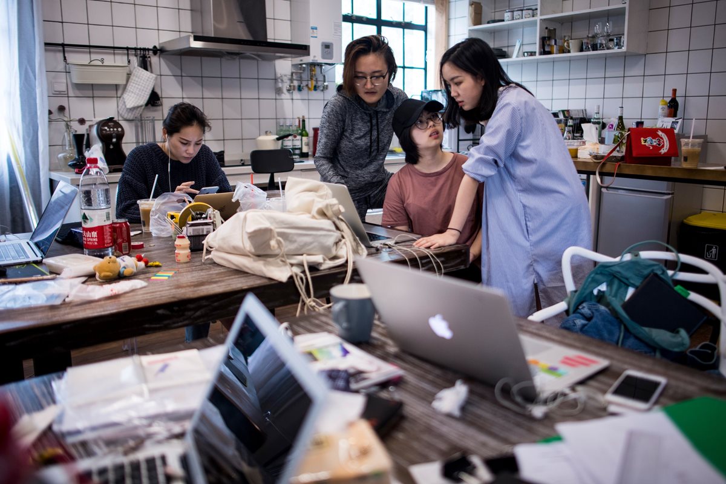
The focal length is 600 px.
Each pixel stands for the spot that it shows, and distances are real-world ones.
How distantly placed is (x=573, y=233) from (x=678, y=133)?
8.55ft

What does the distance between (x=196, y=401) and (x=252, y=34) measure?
3891 millimetres

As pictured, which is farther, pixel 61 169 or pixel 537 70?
pixel 537 70

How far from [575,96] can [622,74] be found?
1.44ft

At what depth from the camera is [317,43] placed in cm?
473

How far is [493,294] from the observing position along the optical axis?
0.85 meters

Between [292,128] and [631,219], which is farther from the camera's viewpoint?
[292,128]

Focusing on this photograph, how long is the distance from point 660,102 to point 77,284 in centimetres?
434

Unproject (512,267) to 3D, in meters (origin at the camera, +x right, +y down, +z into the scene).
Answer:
(0.55, 0.09, 2.21)

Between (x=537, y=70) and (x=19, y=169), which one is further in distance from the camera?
(x=537, y=70)

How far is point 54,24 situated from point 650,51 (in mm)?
4214

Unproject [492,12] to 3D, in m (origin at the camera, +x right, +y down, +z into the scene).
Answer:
(1.22, -2.17, 5.71)

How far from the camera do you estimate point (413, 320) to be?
3.44 feet

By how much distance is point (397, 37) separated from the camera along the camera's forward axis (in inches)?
230

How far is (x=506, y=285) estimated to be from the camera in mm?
2240

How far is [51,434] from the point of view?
2.79ft

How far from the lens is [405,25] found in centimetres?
587

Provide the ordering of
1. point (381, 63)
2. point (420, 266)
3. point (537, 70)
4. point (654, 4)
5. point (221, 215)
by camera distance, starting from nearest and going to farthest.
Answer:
1. point (420, 266)
2. point (221, 215)
3. point (381, 63)
4. point (654, 4)
5. point (537, 70)

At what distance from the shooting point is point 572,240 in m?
2.17

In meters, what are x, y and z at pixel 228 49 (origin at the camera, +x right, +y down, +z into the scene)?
(-0.91, -1.30, 4.08)

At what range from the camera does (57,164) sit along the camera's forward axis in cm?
399

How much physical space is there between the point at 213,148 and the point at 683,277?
3.78 meters

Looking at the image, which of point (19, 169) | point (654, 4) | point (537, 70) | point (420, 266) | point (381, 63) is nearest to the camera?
point (420, 266)
